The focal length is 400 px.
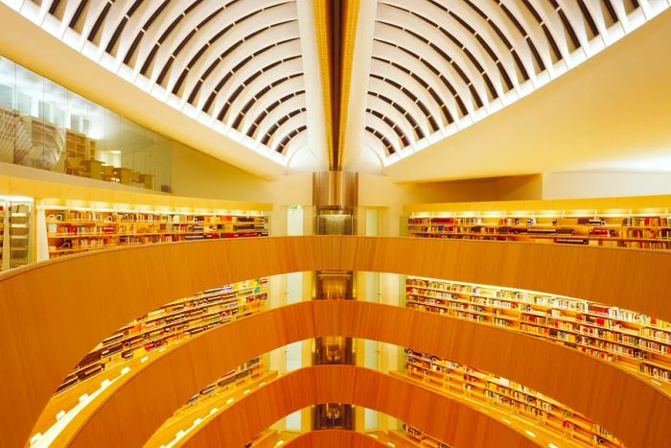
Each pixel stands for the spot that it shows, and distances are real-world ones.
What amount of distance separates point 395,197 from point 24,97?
1135 centimetres

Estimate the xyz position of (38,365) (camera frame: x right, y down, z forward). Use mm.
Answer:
(-2012, 962, 2697)

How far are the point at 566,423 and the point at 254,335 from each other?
265 inches

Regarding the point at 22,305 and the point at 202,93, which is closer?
the point at 22,305

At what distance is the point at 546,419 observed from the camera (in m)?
8.05

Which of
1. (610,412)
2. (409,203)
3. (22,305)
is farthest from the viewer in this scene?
(409,203)

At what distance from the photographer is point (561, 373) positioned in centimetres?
662

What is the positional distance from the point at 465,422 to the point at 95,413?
744cm

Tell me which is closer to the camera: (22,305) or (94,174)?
(22,305)

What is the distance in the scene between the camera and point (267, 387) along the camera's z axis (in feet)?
33.2

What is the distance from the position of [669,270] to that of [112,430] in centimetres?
691

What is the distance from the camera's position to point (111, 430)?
15.0ft

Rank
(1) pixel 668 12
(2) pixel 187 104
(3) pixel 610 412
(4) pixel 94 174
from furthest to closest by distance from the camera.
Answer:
(2) pixel 187 104 → (4) pixel 94 174 → (3) pixel 610 412 → (1) pixel 668 12

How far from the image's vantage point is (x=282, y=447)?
10781mm

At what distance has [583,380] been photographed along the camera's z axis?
617cm

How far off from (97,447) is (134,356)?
3.22 meters

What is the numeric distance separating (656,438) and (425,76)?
347 inches

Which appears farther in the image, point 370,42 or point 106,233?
point 106,233

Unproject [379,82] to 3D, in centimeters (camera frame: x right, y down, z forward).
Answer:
(132, -431, 1208)

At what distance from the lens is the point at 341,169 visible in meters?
15.0

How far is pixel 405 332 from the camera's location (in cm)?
1012

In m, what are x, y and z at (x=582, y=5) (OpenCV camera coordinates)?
(3.95, -3.50, 6.37)

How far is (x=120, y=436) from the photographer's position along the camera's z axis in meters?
4.73
